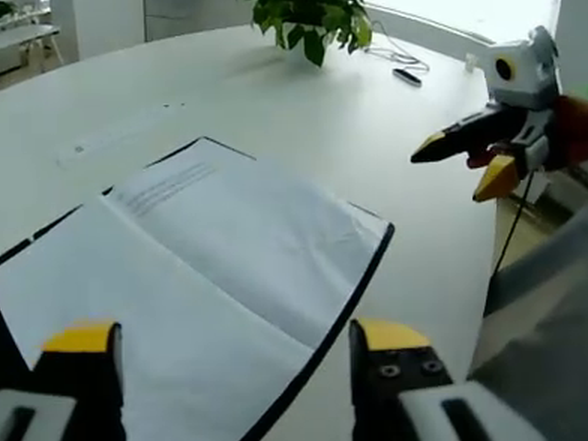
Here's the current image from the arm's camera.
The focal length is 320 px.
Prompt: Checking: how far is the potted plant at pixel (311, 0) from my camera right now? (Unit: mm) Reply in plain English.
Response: Seen from the camera, the potted plant at pixel (311, 0) lies at a depth of 703 mm.

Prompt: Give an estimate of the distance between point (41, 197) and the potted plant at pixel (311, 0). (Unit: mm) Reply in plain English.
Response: Point (41, 197) and the potted plant at pixel (311, 0) are 790 mm apart.

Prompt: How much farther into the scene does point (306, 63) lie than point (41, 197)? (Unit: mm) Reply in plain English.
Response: Relative to the camera, point (306, 63) is deeper than point (41, 197) by 521 mm.

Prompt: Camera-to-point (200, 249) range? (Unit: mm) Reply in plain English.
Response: The camera is separated from point (200, 249) by 304 mm.

